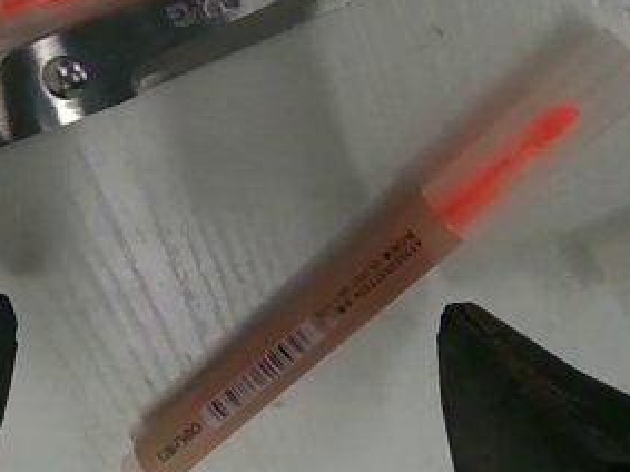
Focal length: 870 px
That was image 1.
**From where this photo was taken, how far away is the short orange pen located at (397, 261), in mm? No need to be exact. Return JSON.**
{"value_mm": 146}

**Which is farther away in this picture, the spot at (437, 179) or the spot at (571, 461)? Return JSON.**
{"value": "spot at (437, 179)"}

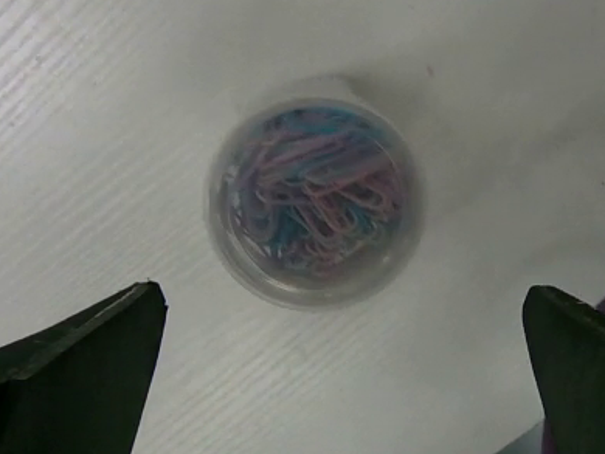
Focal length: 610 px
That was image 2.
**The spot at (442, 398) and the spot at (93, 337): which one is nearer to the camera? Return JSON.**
{"value": "spot at (93, 337)"}

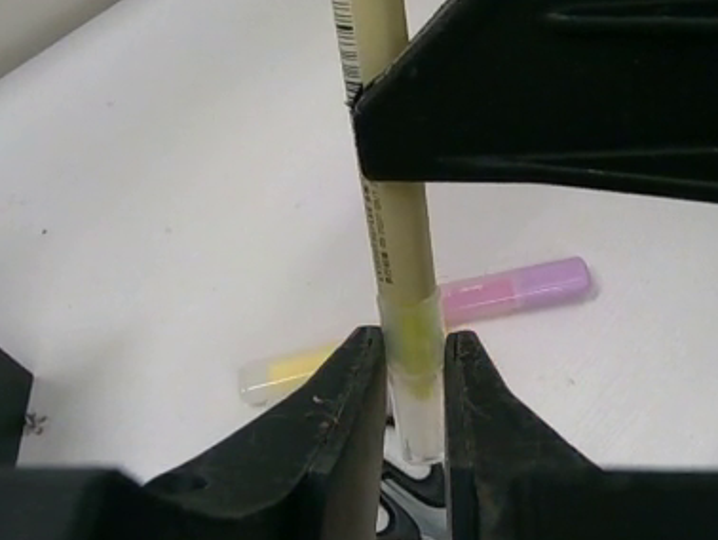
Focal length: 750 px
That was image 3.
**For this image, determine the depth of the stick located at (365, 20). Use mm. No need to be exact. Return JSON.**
{"value_mm": 110}

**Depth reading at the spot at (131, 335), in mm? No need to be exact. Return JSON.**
{"value_mm": 457}

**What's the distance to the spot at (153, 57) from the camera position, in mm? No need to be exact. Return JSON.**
{"value_mm": 583}

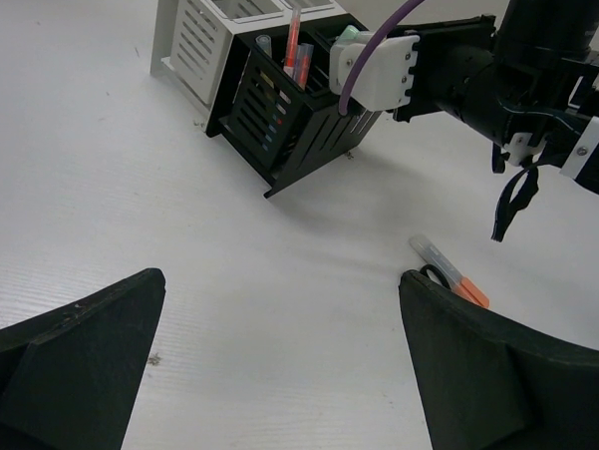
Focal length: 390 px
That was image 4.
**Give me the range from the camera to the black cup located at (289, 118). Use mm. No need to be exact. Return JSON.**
{"value_mm": 364}

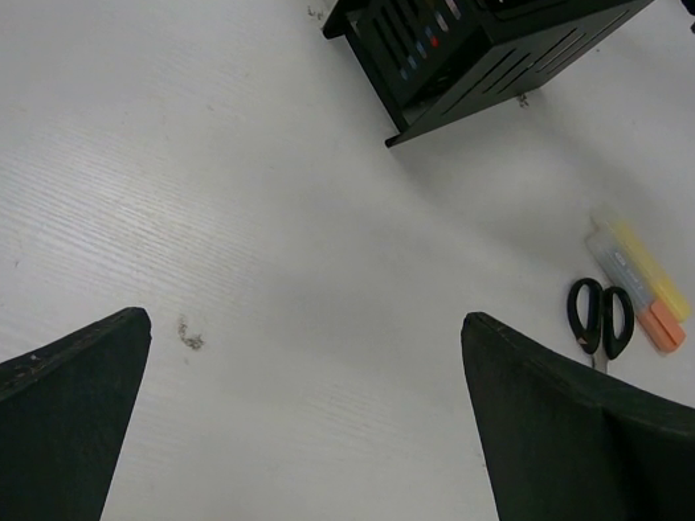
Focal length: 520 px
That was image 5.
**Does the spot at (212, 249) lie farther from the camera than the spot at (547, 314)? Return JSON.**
{"value": false}

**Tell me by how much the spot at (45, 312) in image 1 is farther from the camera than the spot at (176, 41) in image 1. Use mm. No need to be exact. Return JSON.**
{"value_mm": 25}

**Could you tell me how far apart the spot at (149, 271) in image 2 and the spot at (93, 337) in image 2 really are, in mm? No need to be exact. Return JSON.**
{"value_mm": 107}

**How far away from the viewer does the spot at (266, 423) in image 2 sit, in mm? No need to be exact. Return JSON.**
{"value_mm": 240}

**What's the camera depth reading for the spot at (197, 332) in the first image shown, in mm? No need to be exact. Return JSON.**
{"value_mm": 162}

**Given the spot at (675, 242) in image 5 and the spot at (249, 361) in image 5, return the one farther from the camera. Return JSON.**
{"value": "spot at (675, 242) in image 5"}

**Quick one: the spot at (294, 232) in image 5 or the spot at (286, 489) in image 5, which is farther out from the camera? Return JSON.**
{"value": "spot at (294, 232) in image 5"}

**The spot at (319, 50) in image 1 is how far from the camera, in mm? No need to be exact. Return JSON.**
{"value_mm": 138}

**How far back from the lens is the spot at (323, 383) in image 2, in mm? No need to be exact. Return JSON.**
{"value_mm": 235}

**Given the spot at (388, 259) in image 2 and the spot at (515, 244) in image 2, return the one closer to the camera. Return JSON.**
{"value": "spot at (388, 259) in image 2"}

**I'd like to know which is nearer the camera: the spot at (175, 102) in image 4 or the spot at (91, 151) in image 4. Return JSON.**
{"value": "spot at (91, 151) in image 4"}

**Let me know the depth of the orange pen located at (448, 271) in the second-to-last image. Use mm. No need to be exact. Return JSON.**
{"value_mm": 469}

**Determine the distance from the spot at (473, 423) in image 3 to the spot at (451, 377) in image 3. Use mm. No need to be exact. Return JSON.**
{"value_mm": 20}

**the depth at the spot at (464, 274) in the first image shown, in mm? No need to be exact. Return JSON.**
{"value_mm": 158}

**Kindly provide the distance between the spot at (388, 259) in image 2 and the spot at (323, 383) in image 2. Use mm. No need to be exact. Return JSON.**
{"value_mm": 76}

